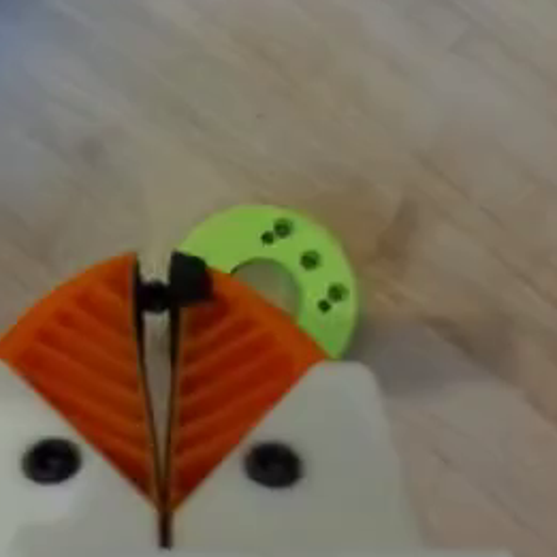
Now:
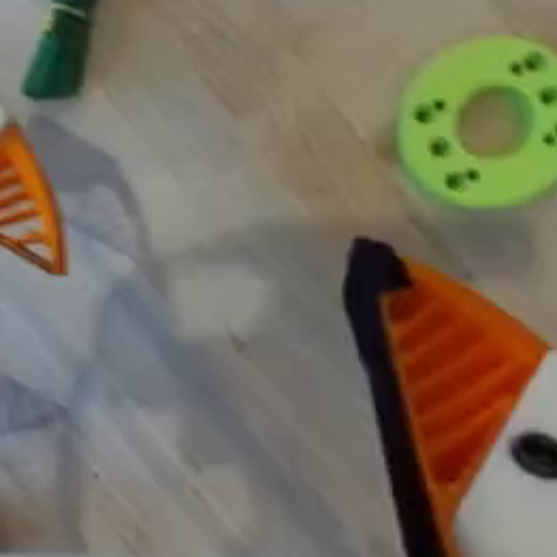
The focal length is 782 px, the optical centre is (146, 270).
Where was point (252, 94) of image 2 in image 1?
[3, 313]
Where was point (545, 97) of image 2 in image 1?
[306, 262]
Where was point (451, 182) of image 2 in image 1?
hidden
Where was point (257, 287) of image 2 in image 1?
hidden
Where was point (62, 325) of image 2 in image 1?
out of view
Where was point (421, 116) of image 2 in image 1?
hidden
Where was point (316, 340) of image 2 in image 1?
out of view
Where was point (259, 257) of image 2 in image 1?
hidden
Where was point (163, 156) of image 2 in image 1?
out of view
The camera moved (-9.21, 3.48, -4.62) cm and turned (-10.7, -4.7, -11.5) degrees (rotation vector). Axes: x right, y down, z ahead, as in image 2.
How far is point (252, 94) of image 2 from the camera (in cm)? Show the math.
Match in image 1: (3, 313)
Lens distortion: small
With the camera's turn undone = (3, 313) rotated by (10.7, 4.7, 11.5) degrees = (76, 145)
Shift in x = 76 − 252 = -176 px
Pixels from centre = 76 − 146 = -70 px
Depth = (focal length × move right − pixels from centre × move ahead) / shift = (782 × (-9.21) − (-70) × (-4.62)) / (-176) = (-7202.22 − 323.4) / (-176) = -7525.62 / (-176) = 42.8 cm
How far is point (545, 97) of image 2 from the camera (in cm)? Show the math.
Match in image 1: (306, 262)
Lens distortion: small
With the camera's turn undone = (306, 262) rotated by (10.7, 4.7, 11.5) degrees = (390, 153)
Shift in x = 390 − 545 = -155 px
Pixels from centre = 390 − 146 = 244 px
Depth = (focal length × move right − pixels from centre × move ahead) / shift = (782 × (-9.21) − 244 × (-4.62)) / (-155) = (-7202.22 − (-1127.28)) / (-155) = -6074.94 / (-155) = 39.2 cm
